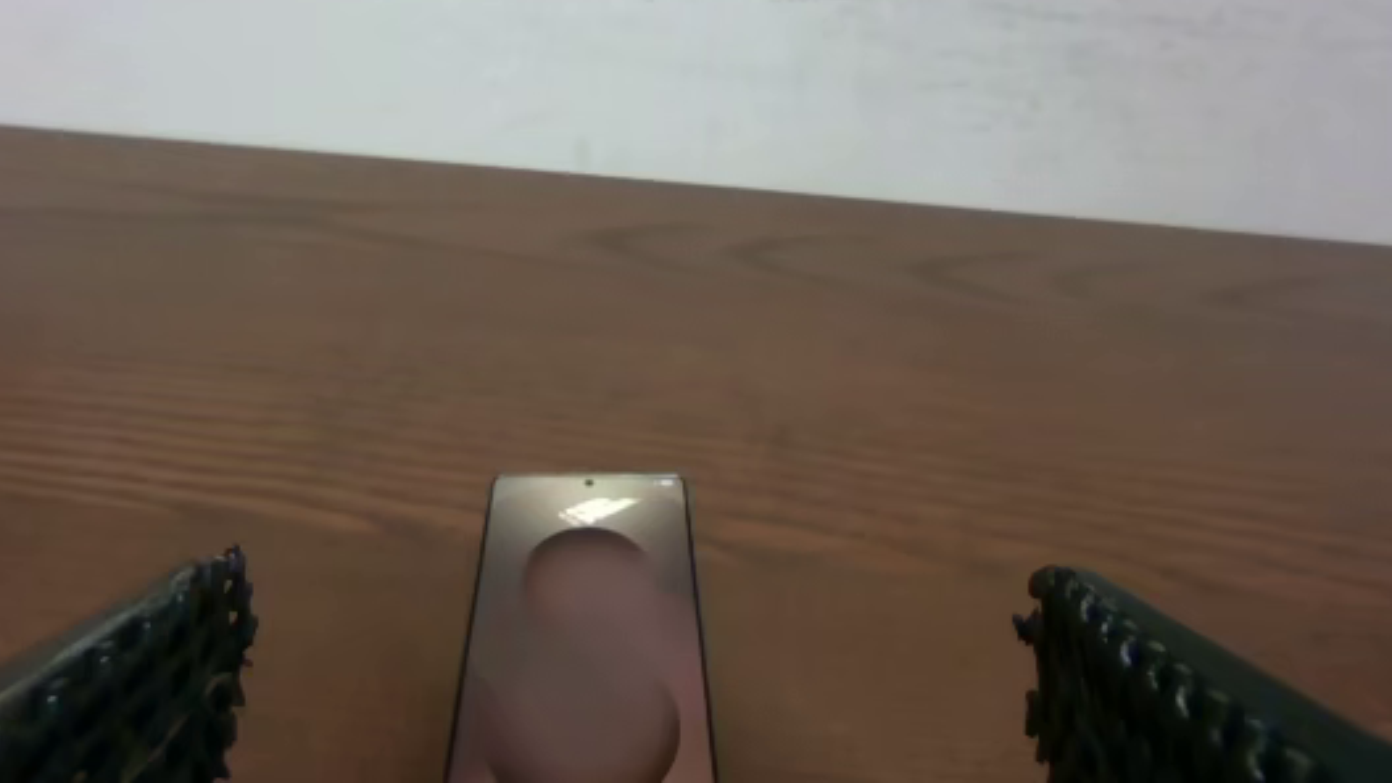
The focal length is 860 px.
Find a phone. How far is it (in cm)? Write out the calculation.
Position in the image: (581, 699)
Edge pixels: (470, 628), (699, 628)
Size in the image = 699 - 470 = 229 px
Real size ≈ 7.5 cm
Distance = focal length * real size / size in the image = 860 * 7.5 / 229 = 28.2 cm
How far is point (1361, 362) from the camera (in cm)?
47.9
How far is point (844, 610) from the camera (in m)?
0.302
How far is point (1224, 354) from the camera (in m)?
0.475
